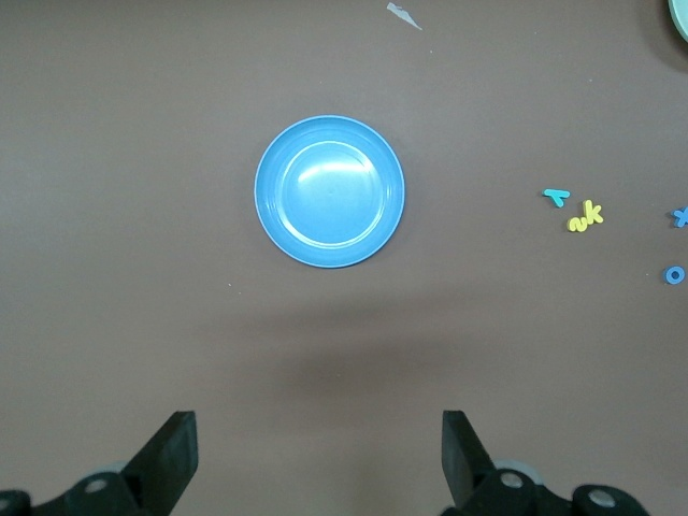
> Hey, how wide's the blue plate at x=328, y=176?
The physical width of the blue plate at x=328, y=176 comes out to 7.7 inches.
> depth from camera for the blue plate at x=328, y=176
The camera's distance to the blue plate at x=328, y=176 comes out to 22.1 inches.
